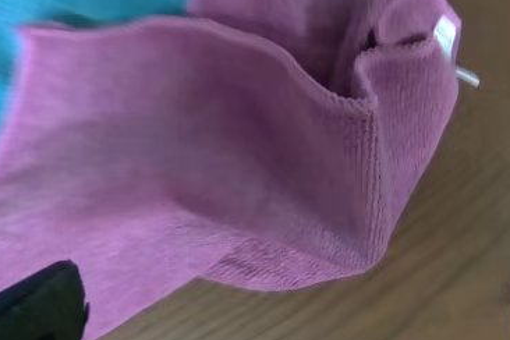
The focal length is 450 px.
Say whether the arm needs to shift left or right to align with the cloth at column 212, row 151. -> left
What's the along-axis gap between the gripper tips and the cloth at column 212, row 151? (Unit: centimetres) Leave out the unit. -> 9.1
